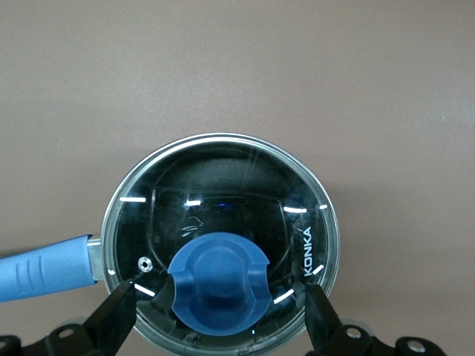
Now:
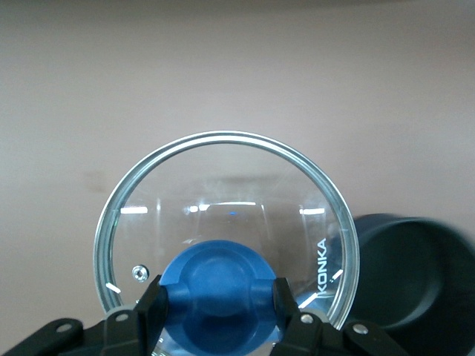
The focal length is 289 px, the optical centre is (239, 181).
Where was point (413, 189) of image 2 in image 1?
[275, 115]
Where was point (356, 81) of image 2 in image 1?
out of view
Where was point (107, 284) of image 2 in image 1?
moved
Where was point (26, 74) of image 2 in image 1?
out of view
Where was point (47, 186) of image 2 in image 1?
out of view
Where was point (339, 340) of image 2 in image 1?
on the gripper
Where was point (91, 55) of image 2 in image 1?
out of view
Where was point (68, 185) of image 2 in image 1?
out of view
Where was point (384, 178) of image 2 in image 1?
[237, 97]
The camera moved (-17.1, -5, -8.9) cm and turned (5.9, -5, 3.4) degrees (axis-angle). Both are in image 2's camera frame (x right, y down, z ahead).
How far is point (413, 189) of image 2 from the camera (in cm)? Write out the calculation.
Same point in image 1: (275, 115)
Lens distortion: small
Without the rotation = (275, 115) rotated by (-5.9, 5, -3.4) degrees = (297, 142)
Disparity in x = 297 − 413 = -116 px
Pixels from centre = 297 − 239 = 58 px
Depth = (focal length × move right − pixels from centre × move ahead) ÷ disparity = (289 × (-17.1) − 58 × (-8.9)) ÷ (-116) = (-4941.9 − (-516.2)) ÷ (-116) = -4425.7 ÷ (-116) = 38.2 cm
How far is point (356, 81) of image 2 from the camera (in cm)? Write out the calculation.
Same point in image 1: out of view, so can't triangulate
Estimated depth ≈ 37.5 cm
